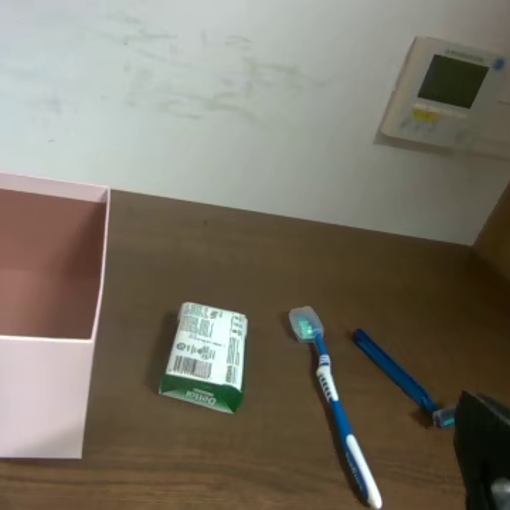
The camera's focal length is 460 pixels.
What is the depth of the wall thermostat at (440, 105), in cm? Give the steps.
True size ≈ 12.3 cm
Edge pixels: (431, 143), (456, 44)
Size in pixels = √((456 − 431)² + (143 − 44)²) = 102 px
Depth = focal length × true size / size in pixels = 460 × 12.3 / 102 = 55.5 cm
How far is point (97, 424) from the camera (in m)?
0.292
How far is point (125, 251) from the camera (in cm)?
48.4
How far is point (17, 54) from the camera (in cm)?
52.2
